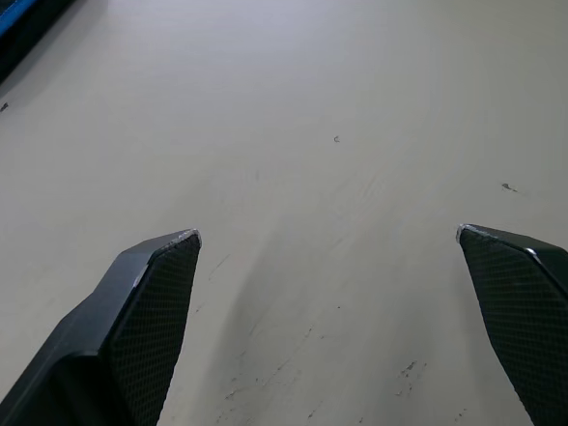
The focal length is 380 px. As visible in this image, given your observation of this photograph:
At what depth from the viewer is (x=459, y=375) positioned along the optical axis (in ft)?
0.318

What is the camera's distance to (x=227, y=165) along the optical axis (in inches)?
6.19

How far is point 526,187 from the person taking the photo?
0.131 meters

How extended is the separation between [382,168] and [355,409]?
0.086m

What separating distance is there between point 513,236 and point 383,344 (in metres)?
0.046

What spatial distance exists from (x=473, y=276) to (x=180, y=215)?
0.334 feet

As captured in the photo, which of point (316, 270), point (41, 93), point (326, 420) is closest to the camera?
point (326, 420)

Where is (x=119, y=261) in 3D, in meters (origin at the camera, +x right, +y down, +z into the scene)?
(-0.031, 0.009, 0.072)

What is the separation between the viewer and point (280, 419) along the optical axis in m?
0.101

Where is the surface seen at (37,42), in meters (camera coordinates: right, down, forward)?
(-0.156, -0.107, 0.241)

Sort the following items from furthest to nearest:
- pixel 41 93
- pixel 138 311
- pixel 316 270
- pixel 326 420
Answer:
1. pixel 41 93
2. pixel 316 270
3. pixel 326 420
4. pixel 138 311

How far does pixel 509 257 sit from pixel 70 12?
30.2cm

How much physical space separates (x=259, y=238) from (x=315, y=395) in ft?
0.180

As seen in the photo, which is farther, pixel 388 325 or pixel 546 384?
pixel 388 325

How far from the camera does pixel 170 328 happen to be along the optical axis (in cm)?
7.9

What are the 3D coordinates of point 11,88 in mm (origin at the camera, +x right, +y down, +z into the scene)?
(-152, -69, 213)

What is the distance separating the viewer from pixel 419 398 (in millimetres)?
97

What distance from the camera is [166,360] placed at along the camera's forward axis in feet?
0.248

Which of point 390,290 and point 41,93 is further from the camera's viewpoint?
point 41,93

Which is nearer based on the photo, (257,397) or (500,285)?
(500,285)

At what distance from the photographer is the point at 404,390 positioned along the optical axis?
0.099 meters

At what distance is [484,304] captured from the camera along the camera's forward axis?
90 millimetres
